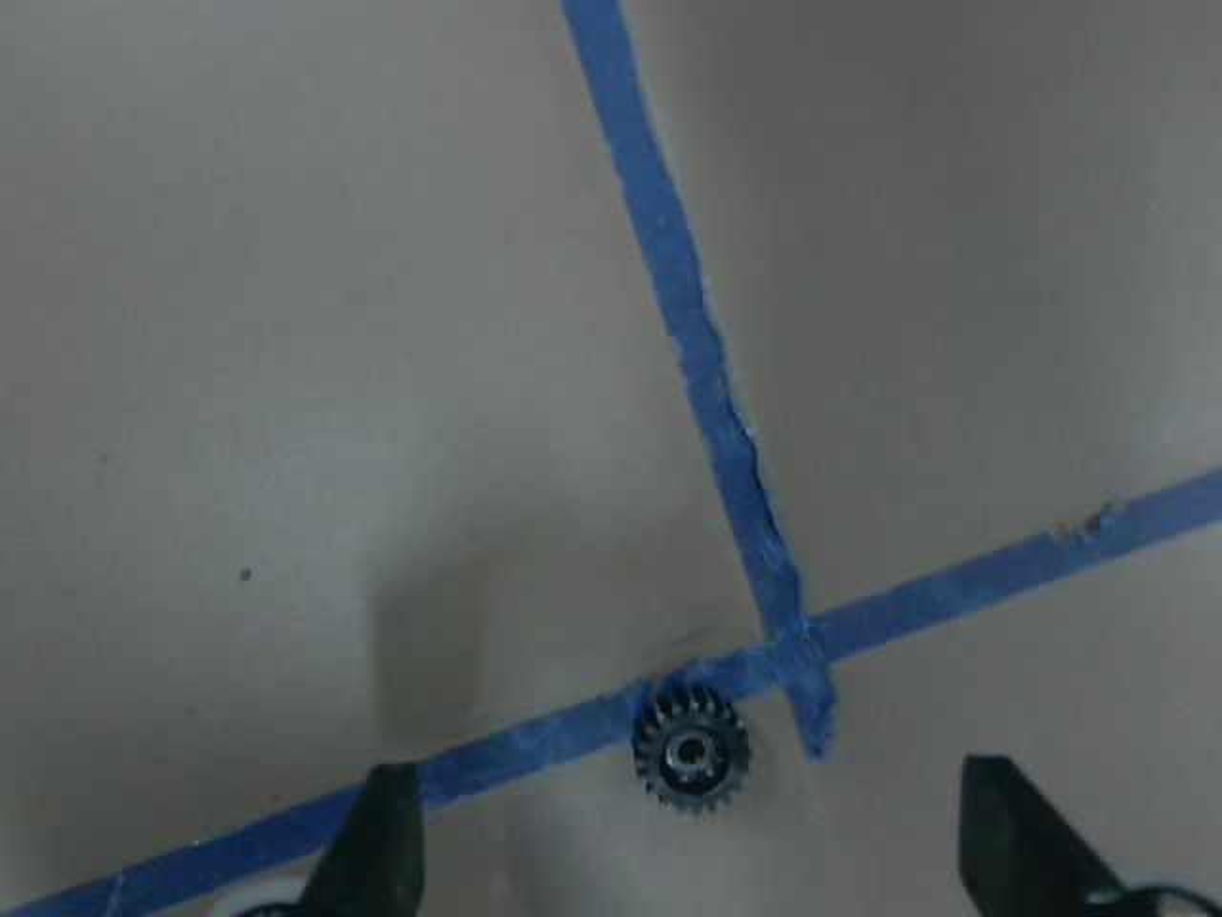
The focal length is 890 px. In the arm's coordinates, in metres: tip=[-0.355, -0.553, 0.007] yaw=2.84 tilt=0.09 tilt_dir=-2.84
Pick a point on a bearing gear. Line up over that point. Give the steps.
Bearing gear: at (692, 747)
Spot straight below the gripper: (679, 764)
Error right in the image ≈ 0.003 m
Error up in the image ≈ 0.002 m
Image right, in the arm's axes = (cos(yaw), sin(yaw)) = (cos(2.84), sin(2.84)) = (-0.955, 0.297)
Image up, in the arm's axes = (-sin(yaw), cos(yaw)) = (-0.297, -0.955)
Move = error right × image right + error up × image up = 0.003 × (-0.955, 0.297) + 0.002 × (-0.297, -0.955) = (-0.003, -0.001) m
Target = tip + move = (-0.355, -0.553) + (-0.003, -0.001) = (-0.358, -0.554) m
Length of the move = √((-0.003)² + (-0.001)²) = 0.003 m
Lined up to begin with (within 0.02 m)? 0.003 < 0.02, so yes
